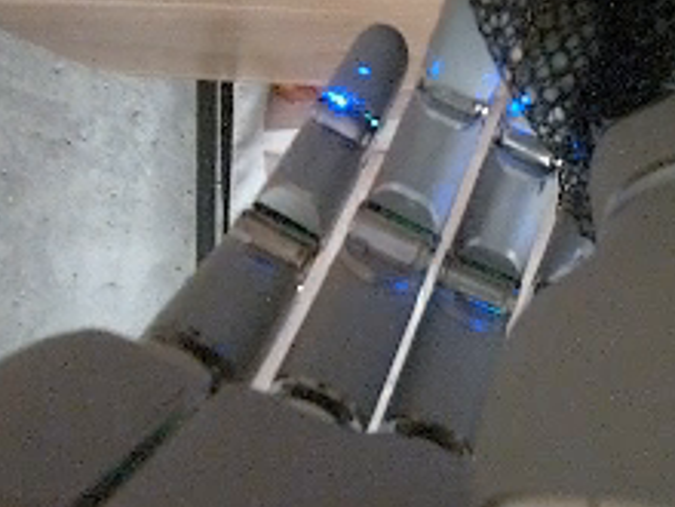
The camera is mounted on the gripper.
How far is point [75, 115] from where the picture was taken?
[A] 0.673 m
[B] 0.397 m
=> A
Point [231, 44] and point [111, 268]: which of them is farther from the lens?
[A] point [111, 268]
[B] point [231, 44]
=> A
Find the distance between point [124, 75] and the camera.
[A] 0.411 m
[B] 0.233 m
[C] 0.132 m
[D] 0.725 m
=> D
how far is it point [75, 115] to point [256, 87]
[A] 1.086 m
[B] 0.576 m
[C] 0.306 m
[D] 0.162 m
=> D
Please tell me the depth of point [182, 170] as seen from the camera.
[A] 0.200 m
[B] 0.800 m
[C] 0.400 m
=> B
